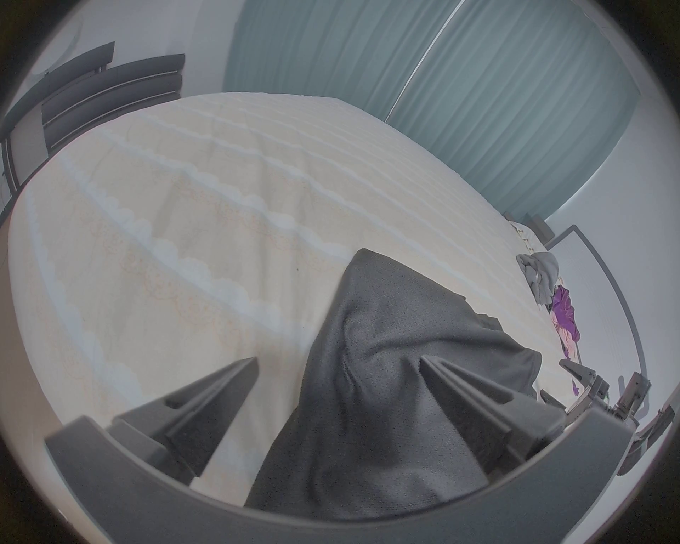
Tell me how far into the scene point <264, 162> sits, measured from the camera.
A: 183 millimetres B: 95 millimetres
A
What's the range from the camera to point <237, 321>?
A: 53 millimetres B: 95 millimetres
B
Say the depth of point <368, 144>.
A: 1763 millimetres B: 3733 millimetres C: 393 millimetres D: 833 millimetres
C
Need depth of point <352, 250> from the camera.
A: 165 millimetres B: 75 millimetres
A
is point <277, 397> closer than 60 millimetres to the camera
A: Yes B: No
B
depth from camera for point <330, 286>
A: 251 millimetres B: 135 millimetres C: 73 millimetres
B
